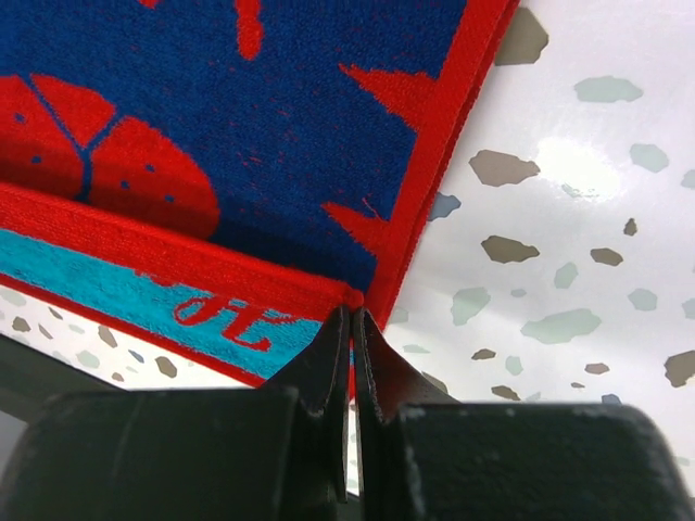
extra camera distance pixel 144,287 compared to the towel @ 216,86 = 5.9 cm
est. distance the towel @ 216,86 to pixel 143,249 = 7.0 cm
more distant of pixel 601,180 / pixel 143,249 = Pixel 143,249
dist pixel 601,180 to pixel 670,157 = 1.8 cm
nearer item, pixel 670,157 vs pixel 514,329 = Pixel 670,157
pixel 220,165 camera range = 15.4 cm
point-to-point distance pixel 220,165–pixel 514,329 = 12.9 cm
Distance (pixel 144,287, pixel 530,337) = 17.2 cm
